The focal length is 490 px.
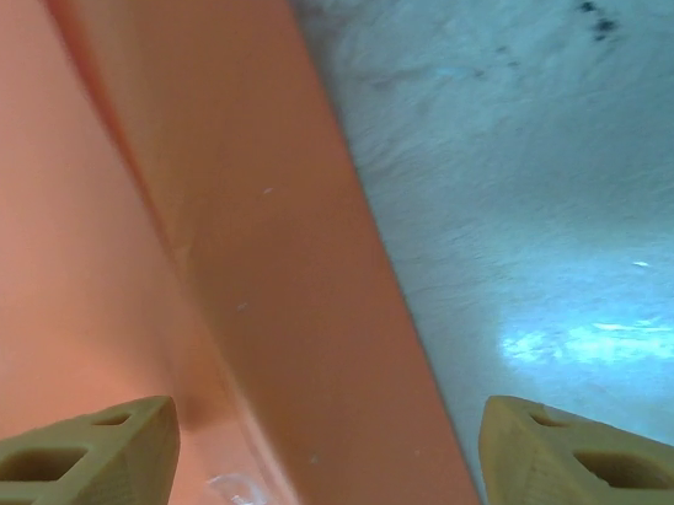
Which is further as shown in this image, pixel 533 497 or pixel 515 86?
pixel 515 86

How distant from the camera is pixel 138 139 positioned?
3.54 inches

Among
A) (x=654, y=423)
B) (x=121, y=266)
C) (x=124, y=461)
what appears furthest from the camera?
(x=654, y=423)

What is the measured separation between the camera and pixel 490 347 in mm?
141

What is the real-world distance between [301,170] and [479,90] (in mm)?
46

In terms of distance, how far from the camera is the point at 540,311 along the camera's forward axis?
0.129m

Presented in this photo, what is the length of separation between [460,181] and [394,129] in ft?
0.071

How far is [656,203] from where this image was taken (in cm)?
10.7

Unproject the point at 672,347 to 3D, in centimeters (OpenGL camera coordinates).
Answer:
(8.1, -2.3, -11.8)

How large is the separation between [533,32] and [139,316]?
0.105 meters

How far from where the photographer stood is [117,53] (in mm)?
88

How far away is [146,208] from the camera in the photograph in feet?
0.300

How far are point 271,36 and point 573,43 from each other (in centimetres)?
6.7

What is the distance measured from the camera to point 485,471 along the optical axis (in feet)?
0.313

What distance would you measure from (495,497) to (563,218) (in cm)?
6.5

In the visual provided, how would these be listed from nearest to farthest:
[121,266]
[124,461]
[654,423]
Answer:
1. [124,461]
2. [121,266]
3. [654,423]

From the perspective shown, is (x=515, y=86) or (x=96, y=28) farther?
(x=515, y=86)

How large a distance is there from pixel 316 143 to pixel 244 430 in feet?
0.229

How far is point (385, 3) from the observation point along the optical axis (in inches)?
4.47

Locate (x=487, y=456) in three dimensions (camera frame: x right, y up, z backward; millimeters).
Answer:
(29, -39, -93)

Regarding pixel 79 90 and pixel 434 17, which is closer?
pixel 79 90

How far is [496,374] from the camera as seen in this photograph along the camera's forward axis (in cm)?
14.4

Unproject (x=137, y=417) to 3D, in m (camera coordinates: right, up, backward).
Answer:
(-0.034, -0.028, -0.081)
